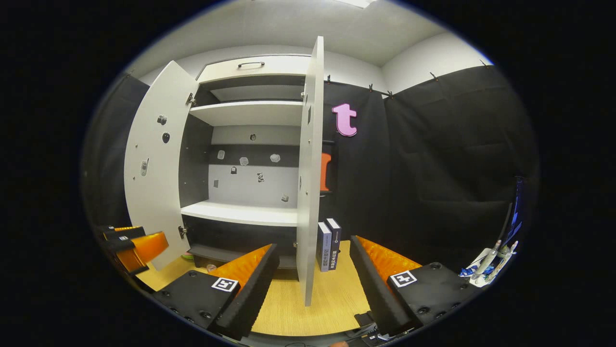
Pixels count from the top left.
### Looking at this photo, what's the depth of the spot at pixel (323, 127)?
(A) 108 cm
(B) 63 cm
(A)

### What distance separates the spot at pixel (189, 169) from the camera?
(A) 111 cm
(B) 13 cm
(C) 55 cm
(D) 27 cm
(C)

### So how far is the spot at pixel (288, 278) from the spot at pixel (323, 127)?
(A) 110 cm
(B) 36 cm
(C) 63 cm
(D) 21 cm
(A)

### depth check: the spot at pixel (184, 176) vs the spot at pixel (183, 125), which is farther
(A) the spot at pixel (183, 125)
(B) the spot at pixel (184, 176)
(B)

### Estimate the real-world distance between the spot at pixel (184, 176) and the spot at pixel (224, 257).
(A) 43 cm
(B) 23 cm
(A)

